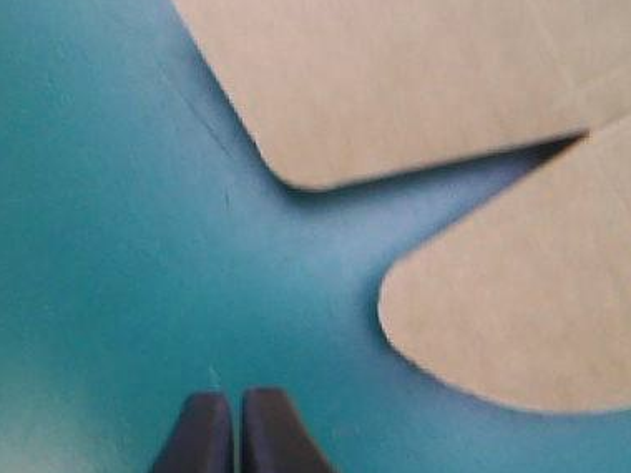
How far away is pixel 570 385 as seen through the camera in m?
0.293

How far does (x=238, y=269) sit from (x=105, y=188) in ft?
0.193

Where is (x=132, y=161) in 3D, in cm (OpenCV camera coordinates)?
(-6.9, -2.8, 30.2)

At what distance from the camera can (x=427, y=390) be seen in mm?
298

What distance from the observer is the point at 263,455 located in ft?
0.315

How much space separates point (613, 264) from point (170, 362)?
15.7cm

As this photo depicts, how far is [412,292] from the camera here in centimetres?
29.4

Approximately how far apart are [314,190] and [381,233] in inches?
1.14

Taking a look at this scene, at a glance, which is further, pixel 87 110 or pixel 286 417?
pixel 87 110

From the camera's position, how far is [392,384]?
29.8cm

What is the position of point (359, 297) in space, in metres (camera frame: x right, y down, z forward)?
(0.016, 0.022, 0.300)

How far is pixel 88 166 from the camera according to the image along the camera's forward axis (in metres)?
0.302

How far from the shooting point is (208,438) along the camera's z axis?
0.099 metres

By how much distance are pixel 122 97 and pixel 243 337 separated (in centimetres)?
10.1

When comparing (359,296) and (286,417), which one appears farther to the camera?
(359,296)

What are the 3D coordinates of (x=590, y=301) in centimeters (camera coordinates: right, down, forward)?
(9.2, 2.2, 29.0)

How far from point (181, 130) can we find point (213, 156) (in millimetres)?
16

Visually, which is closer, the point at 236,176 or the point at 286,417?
the point at 286,417

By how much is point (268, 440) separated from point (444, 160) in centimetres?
20.7

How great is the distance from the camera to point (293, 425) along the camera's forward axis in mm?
103

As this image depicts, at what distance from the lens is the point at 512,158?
11.89 inches
